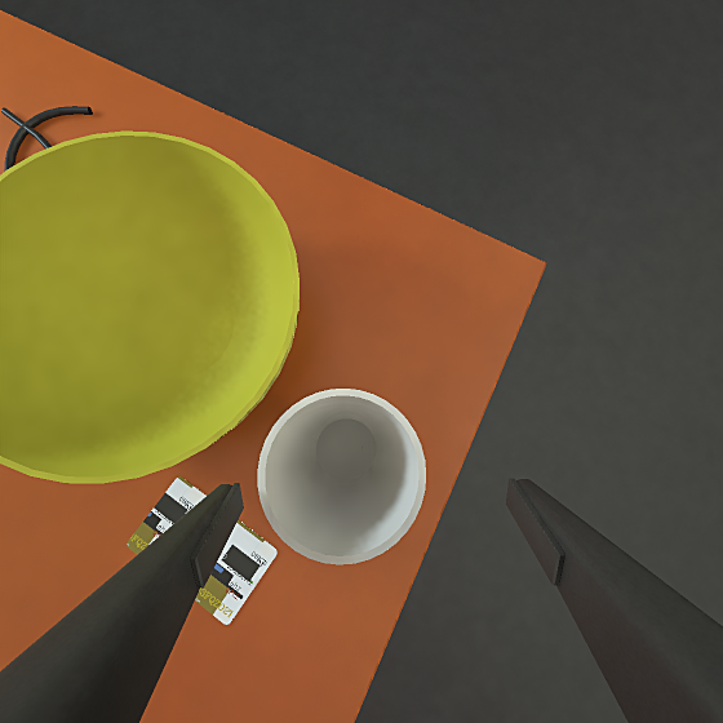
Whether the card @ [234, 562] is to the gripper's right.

no

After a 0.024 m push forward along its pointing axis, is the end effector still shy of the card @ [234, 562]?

yes

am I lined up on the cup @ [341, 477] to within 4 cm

no

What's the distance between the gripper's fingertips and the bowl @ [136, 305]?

22.4 cm

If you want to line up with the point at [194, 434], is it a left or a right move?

left

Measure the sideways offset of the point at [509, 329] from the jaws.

10.7 cm to the right

